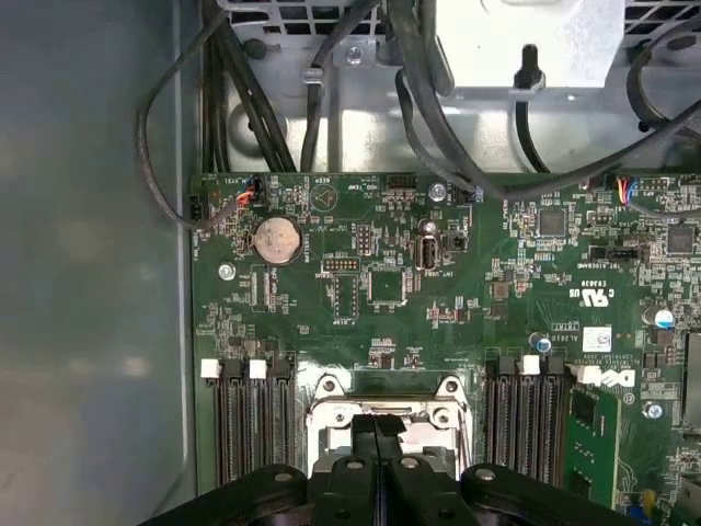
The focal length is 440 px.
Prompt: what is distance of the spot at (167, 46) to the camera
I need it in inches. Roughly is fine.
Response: 7 inches

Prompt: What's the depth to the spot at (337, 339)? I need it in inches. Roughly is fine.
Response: 8 inches

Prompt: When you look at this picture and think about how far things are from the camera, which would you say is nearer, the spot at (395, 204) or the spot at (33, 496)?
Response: The spot at (33, 496)

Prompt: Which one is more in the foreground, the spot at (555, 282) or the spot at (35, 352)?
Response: The spot at (35, 352)

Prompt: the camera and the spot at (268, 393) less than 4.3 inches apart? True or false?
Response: False

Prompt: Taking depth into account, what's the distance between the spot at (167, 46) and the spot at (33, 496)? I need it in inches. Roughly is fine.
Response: 6 inches

